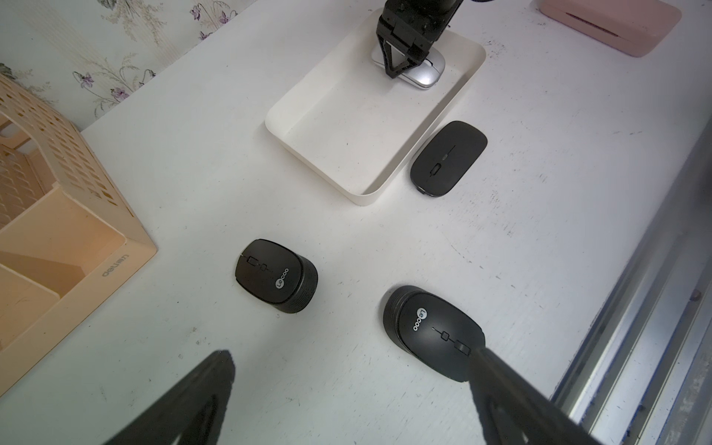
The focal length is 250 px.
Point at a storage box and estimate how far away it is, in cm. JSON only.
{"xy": [75, 241], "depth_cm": 29.3}
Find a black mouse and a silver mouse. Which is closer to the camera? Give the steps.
Black mouse: pixel (426, 325), depth ≈ 23.3 cm
Silver mouse: pixel (421, 76), depth ≈ 35.9 cm
Comparison: 23.3 < 35.9
Closer to the camera: black mouse
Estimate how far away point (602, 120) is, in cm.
32.1
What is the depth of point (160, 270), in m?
0.312
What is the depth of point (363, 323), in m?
0.266
